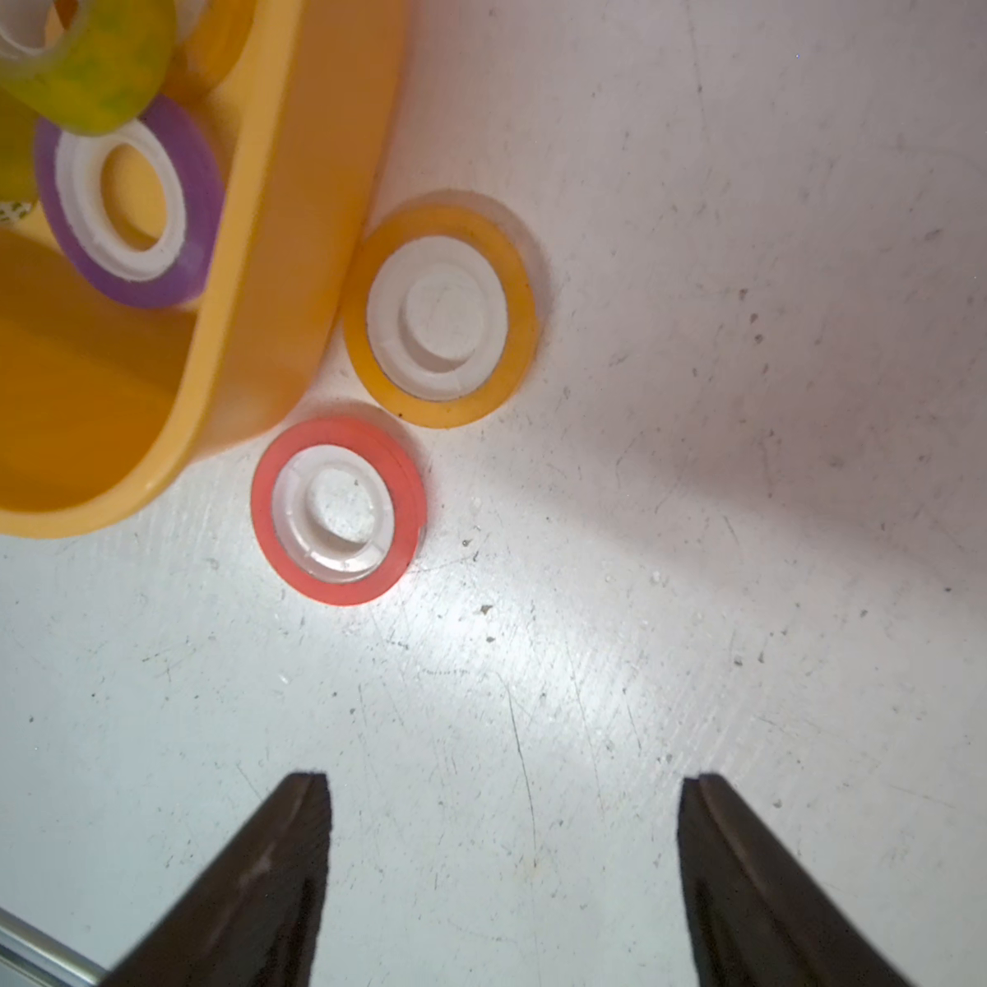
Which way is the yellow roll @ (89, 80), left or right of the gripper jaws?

left

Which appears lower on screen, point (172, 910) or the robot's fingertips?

point (172, 910)

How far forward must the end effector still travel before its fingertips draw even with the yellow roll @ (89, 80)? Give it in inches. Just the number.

3.8

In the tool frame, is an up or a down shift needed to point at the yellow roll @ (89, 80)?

up

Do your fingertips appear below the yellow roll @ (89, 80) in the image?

yes

